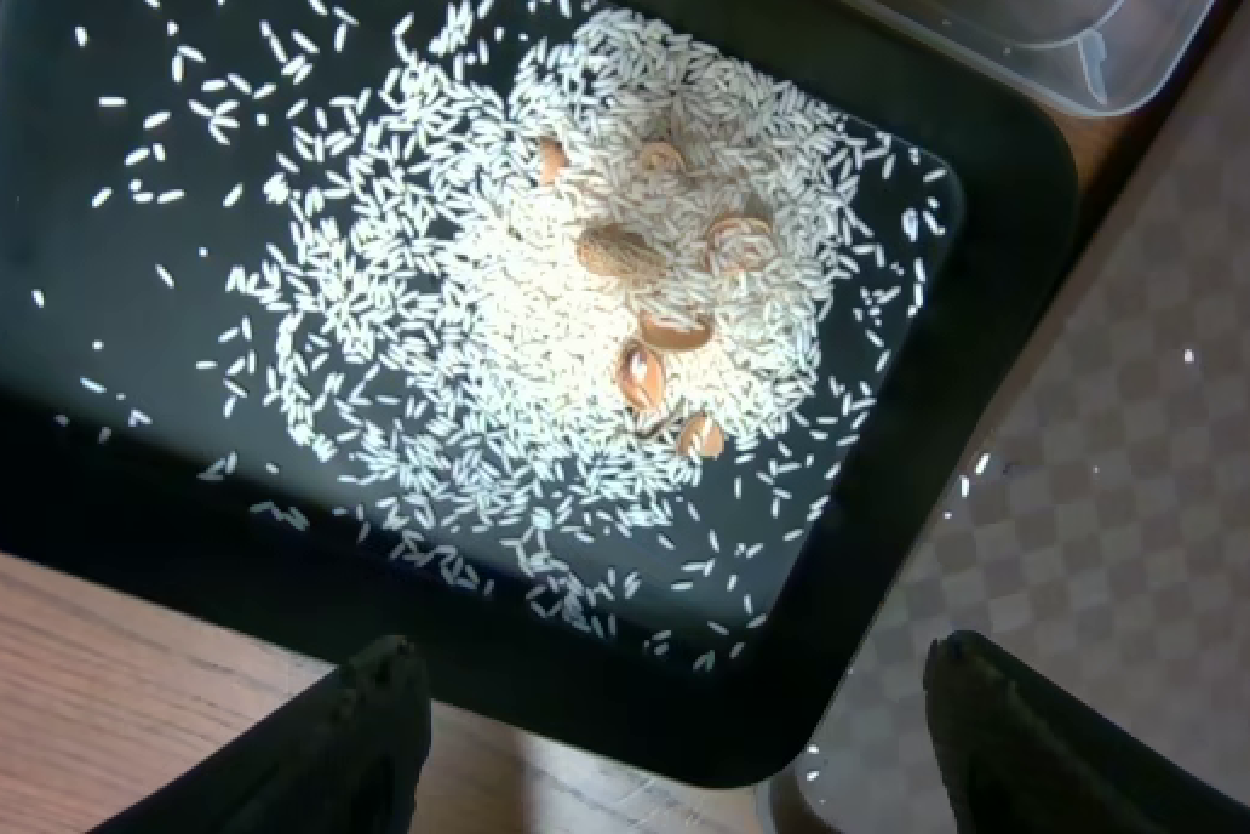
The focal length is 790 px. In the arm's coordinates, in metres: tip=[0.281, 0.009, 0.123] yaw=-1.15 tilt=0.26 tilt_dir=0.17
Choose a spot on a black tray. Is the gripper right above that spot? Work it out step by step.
Black tray: at (88, 515)
Spot straight below the gripper: (638, 428)
Error right in the image ~ -0.143 m
Error up in the image ~ -0.019 m
Image right, in the arm's axes = (cos(yaw), sin(yaw)) = (cos(-1.15), sin(-1.15)) = (0.408, -0.913)
Image up, in the arm's axes = (-sin(yaw), cos(yaw)) = (0.913, 0.408)
Move = error right * image right + error up * image up = -0.143 * (0.408, -0.913) + (-0.019) * (0.913, 0.408) = (-0.076, 0.123) m
Goal = tip + move = (0.281, 0.009) + (-0.076, 0.123) = (0.205, 0.132) m
Distance to move = sqrt((-0.076)**2 + 0.123**2) = 0.145 m
Lined up (within 0.02 m)? 0.145 >= 0.02, so no
